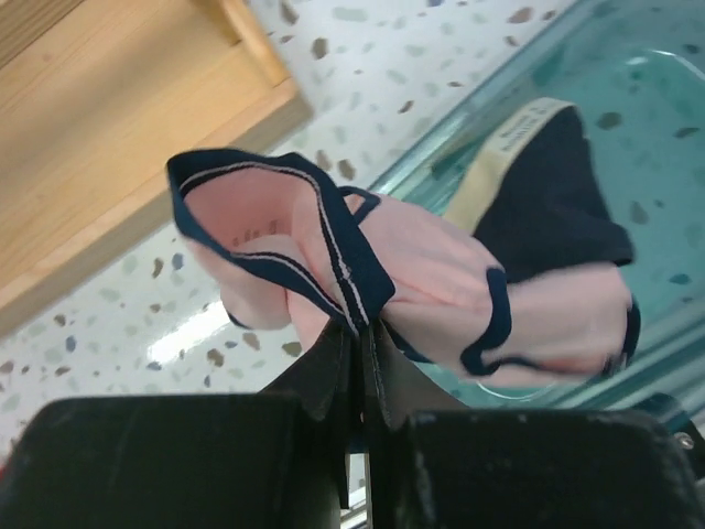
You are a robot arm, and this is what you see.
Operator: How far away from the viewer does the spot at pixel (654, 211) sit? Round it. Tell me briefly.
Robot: The spot at pixel (654, 211) sits about 0.35 metres away.
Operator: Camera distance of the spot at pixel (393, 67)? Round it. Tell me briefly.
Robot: 0.38 metres.
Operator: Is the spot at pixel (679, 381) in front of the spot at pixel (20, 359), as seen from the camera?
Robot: yes
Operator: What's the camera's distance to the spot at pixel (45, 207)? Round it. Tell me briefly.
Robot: It's roughly 0.43 metres from the lens.
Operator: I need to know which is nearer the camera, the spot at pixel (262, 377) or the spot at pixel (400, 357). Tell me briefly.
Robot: The spot at pixel (400, 357), it seems.
